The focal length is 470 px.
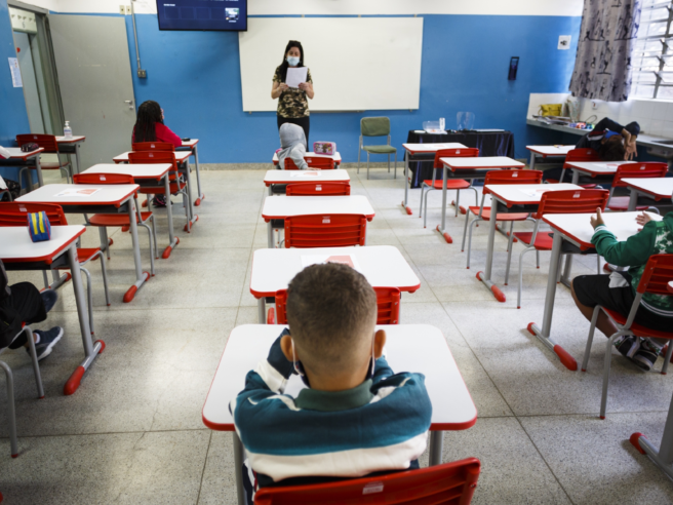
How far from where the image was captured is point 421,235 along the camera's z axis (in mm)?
4769

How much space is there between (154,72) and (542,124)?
6.18 m

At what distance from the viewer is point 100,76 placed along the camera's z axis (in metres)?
7.28

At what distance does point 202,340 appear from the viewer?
9.27 ft

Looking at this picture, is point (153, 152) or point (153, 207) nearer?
point (153, 152)

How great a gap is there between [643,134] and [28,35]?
29.4 ft

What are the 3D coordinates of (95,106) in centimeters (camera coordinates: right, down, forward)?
(-388, -236, 743)

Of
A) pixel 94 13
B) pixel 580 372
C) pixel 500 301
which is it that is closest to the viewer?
pixel 580 372

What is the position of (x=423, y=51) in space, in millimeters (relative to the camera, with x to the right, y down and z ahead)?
(1386, -3224, 7607)

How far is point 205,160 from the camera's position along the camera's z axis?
25.9 ft

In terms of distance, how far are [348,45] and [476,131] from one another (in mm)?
2445

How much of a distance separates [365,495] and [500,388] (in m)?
1.77

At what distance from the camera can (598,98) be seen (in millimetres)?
6737

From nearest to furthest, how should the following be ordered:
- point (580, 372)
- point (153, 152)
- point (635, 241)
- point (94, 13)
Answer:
point (635, 241) → point (580, 372) → point (153, 152) → point (94, 13)

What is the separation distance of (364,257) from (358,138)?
20.4ft

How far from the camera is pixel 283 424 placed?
0.87 metres

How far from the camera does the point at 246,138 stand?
7801 millimetres

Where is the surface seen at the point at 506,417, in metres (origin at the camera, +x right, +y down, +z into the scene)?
(0.79, 0.77, 2.22)

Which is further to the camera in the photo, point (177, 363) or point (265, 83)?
point (265, 83)

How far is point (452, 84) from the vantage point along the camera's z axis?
7.83 meters

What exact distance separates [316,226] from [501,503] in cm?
148

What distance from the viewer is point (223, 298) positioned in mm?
3372

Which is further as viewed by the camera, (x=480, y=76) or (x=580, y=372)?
(x=480, y=76)
